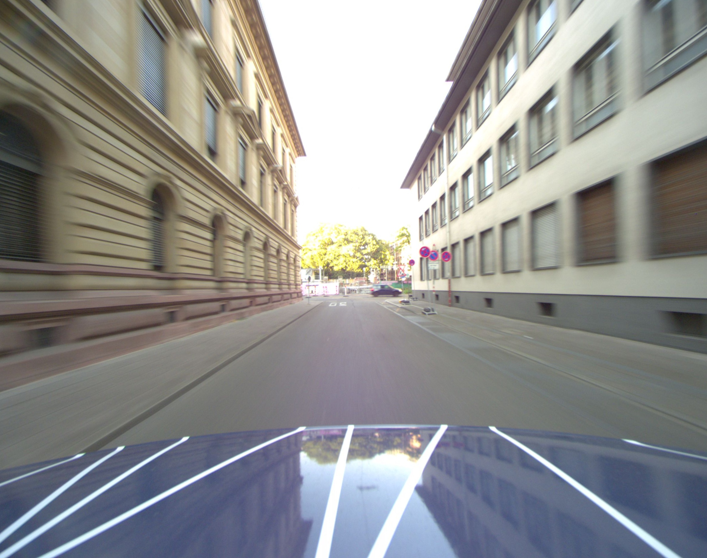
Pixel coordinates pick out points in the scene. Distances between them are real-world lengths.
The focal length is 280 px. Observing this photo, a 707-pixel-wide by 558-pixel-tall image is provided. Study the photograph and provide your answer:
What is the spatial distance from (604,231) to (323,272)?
63.8 m

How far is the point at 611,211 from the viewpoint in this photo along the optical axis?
266 inches

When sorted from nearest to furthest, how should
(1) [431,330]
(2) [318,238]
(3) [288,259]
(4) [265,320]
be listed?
(1) [431,330] < (4) [265,320] < (3) [288,259] < (2) [318,238]

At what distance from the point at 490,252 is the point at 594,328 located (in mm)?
5960

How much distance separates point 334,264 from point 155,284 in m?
63.2

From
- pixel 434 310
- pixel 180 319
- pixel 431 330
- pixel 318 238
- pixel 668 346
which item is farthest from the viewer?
pixel 318 238

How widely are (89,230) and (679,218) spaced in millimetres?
11539

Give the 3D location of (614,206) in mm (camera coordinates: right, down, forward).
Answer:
(6244, -1713, 6683)

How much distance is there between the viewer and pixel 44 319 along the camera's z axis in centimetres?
440

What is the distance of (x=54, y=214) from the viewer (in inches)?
205

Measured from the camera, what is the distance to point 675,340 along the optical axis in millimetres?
5453

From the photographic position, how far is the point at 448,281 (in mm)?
16971

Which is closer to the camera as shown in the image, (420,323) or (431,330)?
(431,330)

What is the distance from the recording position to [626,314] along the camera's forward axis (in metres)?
6.23

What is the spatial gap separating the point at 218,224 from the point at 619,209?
12804 mm

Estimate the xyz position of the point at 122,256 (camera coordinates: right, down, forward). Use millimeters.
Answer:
(-5277, -505, 6276)

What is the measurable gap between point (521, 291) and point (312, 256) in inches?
2722

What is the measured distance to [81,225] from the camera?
5.33m

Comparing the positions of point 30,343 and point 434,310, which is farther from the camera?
point 434,310

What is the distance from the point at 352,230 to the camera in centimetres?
7230

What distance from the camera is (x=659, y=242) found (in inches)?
225

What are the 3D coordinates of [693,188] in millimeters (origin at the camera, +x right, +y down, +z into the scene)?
(6281, -1667, 5190)

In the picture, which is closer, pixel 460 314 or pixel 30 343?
pixel 30 343
